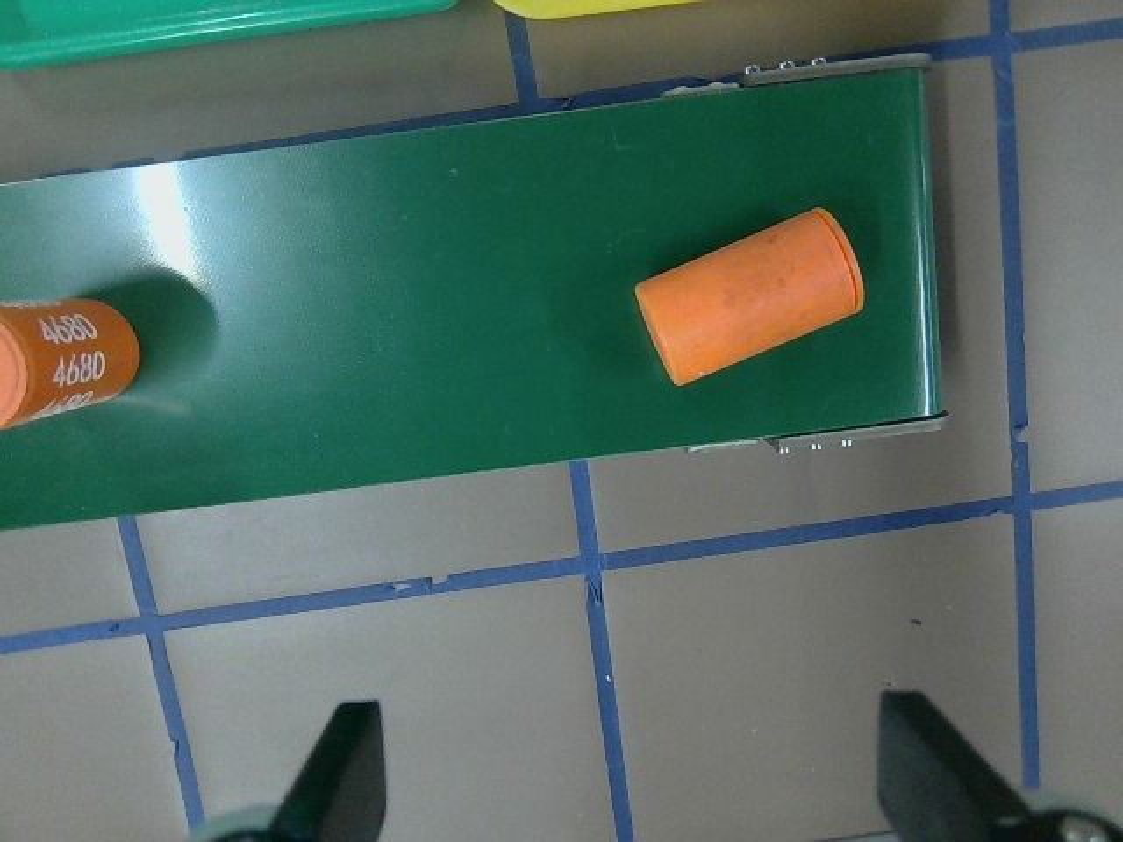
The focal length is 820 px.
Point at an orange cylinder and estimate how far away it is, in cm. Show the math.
Position in the image: (750, 297)
Endpoints: (651, 337), (854, 253)
Apparent size = √((854 − 651)² + (337 − 253)²) = 220 px
Real size ≈ 8.8 cm
Depth = focal length × real size ÷ apparent size = 820 × 8.8 ÷ 220 = 32.8 cm
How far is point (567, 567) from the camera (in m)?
0.449
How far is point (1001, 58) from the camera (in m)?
0.405
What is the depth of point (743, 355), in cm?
34.0
